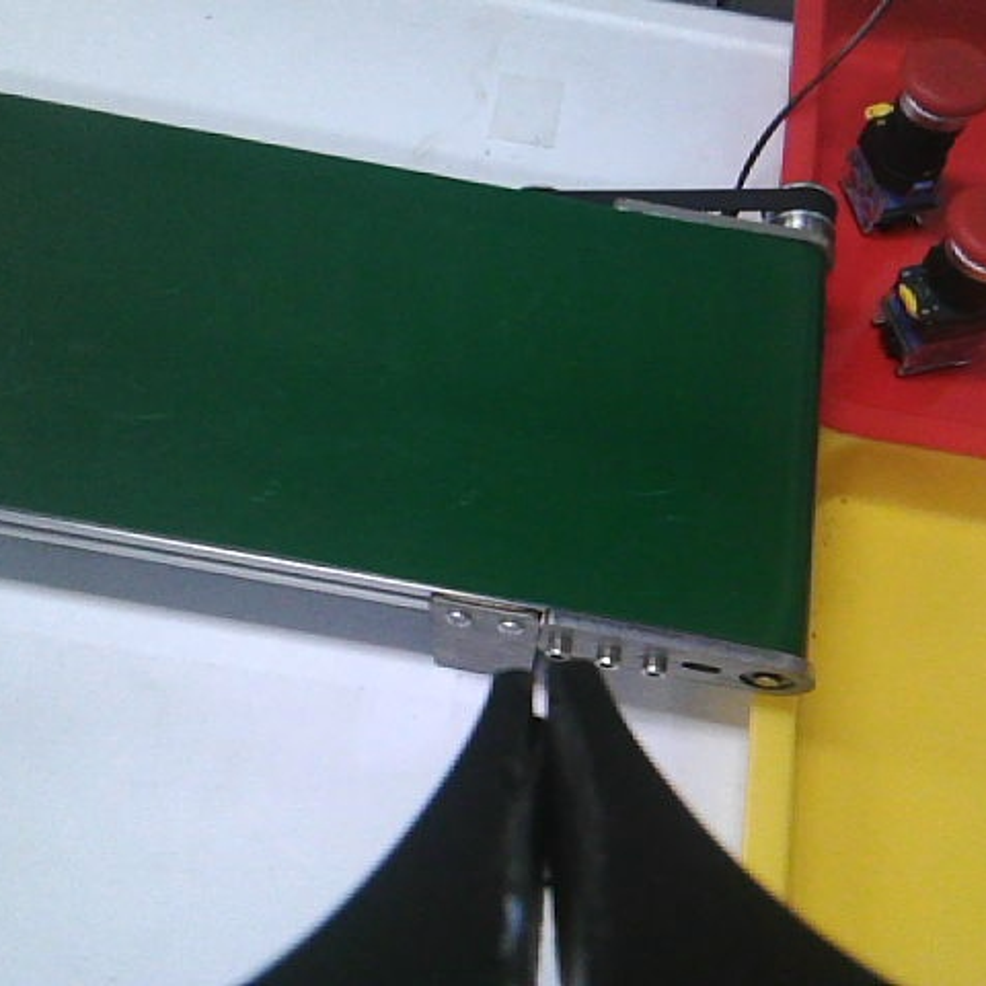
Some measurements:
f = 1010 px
Input: what's the side-to-side gap from the fingers to the red button near (947, 77)
Output: 15.0 cm right
Input: Teleop check: in the wrist view, should I jog up or down to line up with the red button near (947, 77), and how far?
Output: 7.4 cm up
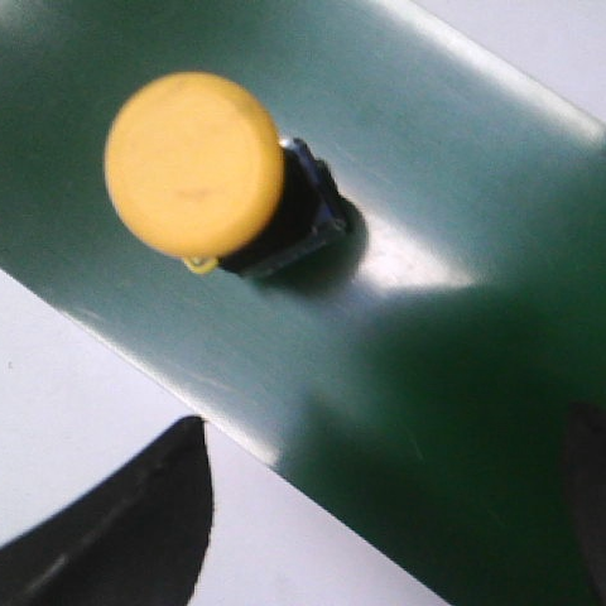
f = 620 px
Input: what's the side-to-side gap from the fingers to the yellow button
Output: 3.4 cm left
Input: Teleop check: in the wrist view, should I jog up or down to line up with the yellow button, and how far?
Output: 5.6 cm up
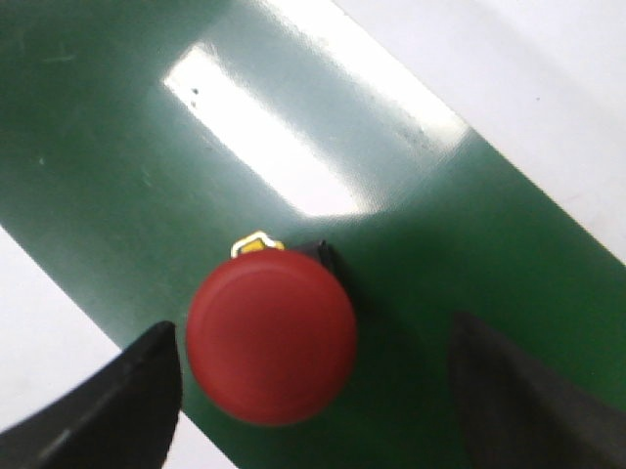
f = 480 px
Input: what's the side-to-side gap from the fingers to the red button
Output: 1.0 cm left
Input: Teleop check: in the wrist view, should I jog up or down to line up with the red button, and how far?
Output: 1.9 cm up
